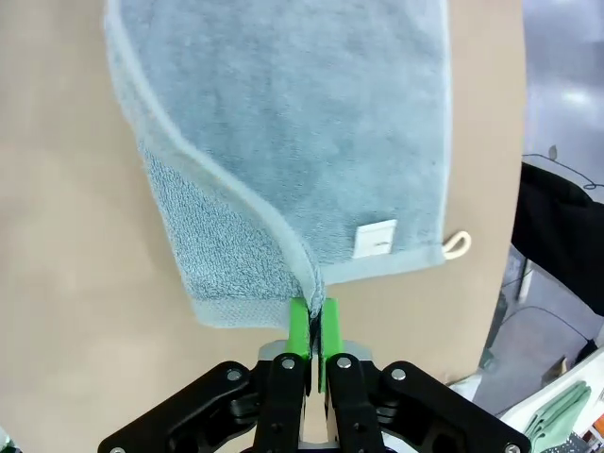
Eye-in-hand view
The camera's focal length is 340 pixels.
(1) what is distance between the point at x=311, y=185 and the point at x=218, y=331
A. 13.4cm
B. 44.6cm
C. 81.4cm
D. 24.5cm
Solution: A. 13.4cm
(2) Depth of the point at x=541, y=375 from the viewer?
A. 214.7cm
B. 149.1cm
Solution: A. 214.7cm
(3) How far away does the point at x=538, y=87 sit from the point where this was shot?
A. 124.5cm
B. 67.8cm
Solution: A. 124.5cm
(4) How far from the camera would you say the point at x=429, y=253 is?
A. 16.1cm
B. 27.9cm
C. 48.4cm
Solution: B. 27.9cm
(5) What's the camera's distance to the point at x=311, y=185?
A. 23.2cm
B. 42.9cm
Solution: A. 23.2cm
(6) please estimate depth for the point at x=471, y=126
A. 43.6cm
B. 24.8cm
Solution: B. 24.8cm
